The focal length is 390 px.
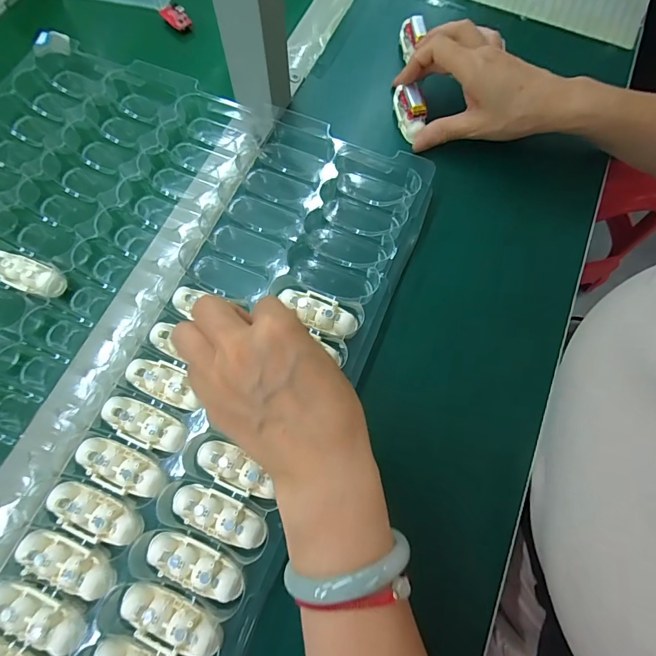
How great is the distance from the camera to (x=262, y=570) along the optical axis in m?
0.231

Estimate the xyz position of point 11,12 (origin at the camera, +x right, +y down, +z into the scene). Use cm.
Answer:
(-35.9, -35.8, 44.1)

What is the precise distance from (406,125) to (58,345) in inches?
13.82

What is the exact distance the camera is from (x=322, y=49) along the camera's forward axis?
1.312 feet

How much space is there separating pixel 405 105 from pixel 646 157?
20.3 centimetres

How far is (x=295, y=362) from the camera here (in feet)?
0.613

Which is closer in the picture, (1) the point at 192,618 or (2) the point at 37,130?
(1) the point at 192,618

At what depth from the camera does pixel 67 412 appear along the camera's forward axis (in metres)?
0.281

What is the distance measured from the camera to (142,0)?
0.423 meters

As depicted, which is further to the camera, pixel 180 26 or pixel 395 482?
pixel 180 26

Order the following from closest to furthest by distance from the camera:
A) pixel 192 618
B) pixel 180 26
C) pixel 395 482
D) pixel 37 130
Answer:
1. pixel 192 618
2. pixel 395 482
3. pixel 37 130
4. pixel 180 26

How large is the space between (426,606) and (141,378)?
23.6 centimetres

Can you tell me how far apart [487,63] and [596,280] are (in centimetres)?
97.2

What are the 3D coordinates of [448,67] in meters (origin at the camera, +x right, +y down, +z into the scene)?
(0.100, -0.215, 0.322)

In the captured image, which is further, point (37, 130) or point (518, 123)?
point (37, 130)

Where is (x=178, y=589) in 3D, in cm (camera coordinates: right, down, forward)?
(-9.3, 16.2, 24.2)

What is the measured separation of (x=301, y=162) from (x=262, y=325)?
227 millimetres

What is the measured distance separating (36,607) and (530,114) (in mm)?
483

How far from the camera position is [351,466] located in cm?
17.6

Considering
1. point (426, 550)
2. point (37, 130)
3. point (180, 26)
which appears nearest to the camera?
point (426, 550)

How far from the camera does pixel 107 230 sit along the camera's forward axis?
0.316 m

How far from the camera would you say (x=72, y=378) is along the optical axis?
0.289m

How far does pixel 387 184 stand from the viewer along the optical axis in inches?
13.48
